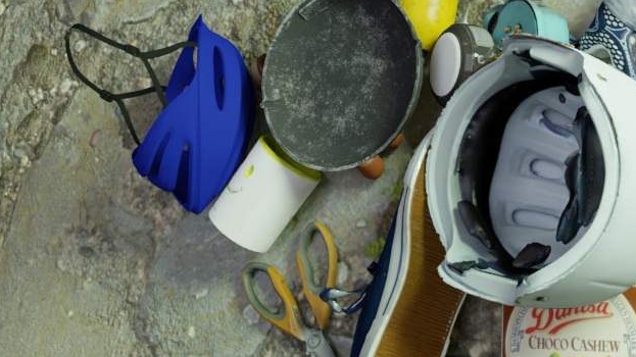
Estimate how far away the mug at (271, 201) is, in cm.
105.4
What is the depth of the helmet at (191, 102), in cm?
107.3
